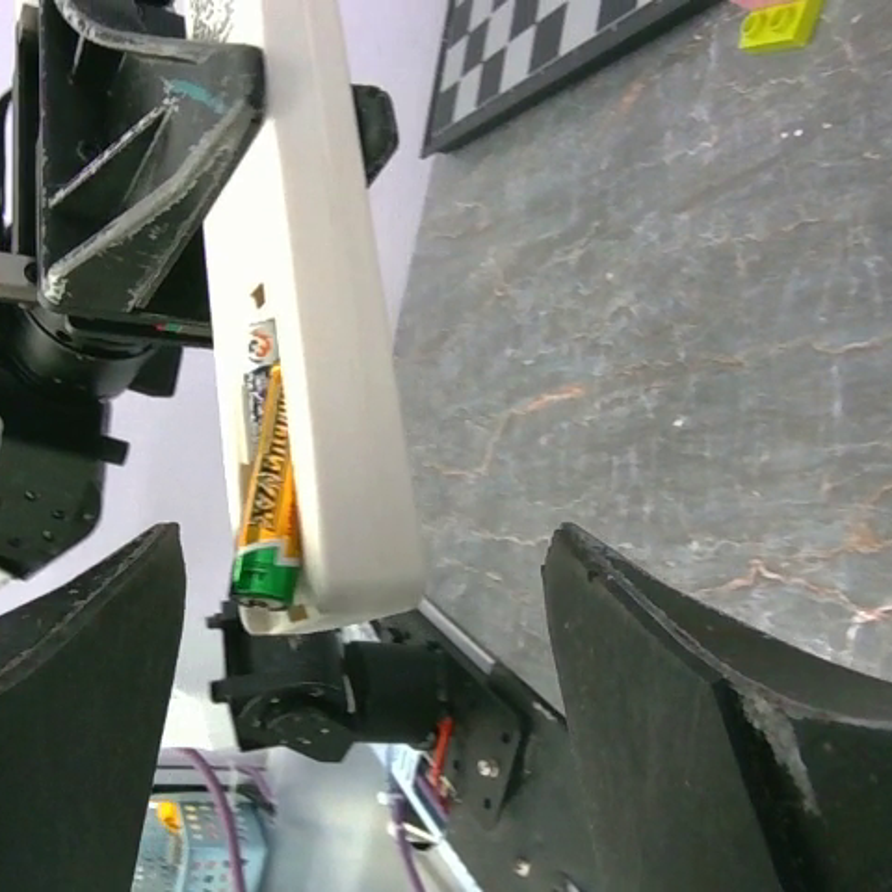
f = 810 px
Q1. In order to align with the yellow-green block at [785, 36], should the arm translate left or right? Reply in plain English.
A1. For the yellow-green block at [785, 36], it's right.

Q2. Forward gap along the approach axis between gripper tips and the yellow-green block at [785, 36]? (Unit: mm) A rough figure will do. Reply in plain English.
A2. 270 millimetres or so.

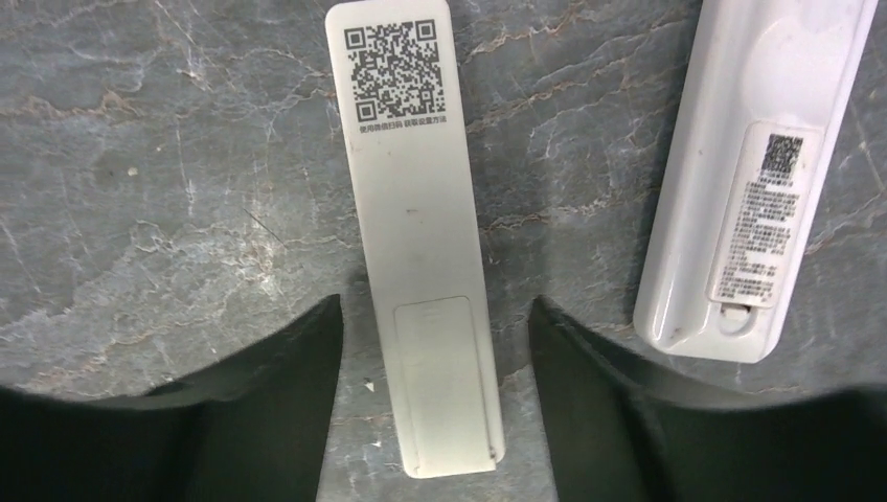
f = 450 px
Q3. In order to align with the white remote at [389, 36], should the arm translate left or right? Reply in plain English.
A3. For the white remote at [389, 36], it's left.

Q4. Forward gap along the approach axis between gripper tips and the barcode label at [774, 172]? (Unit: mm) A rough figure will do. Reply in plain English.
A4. 24 millimetres or so.

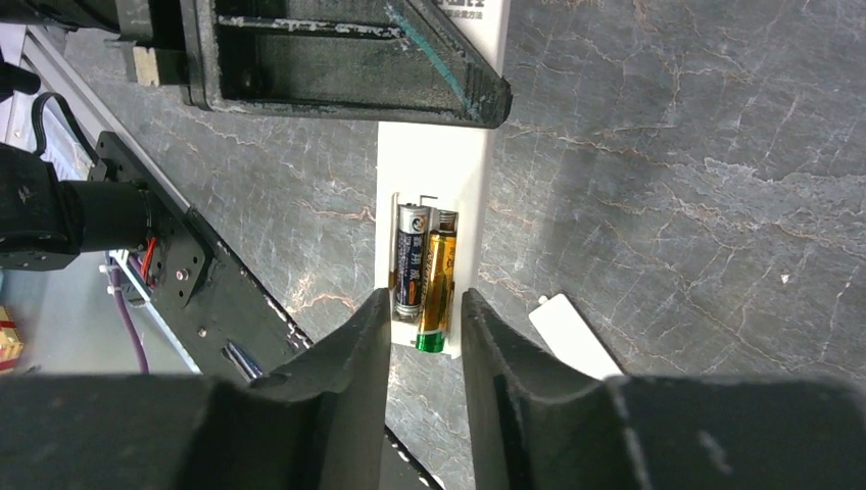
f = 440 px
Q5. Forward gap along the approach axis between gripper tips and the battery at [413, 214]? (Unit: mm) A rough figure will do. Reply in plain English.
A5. 19 millimetres or so.

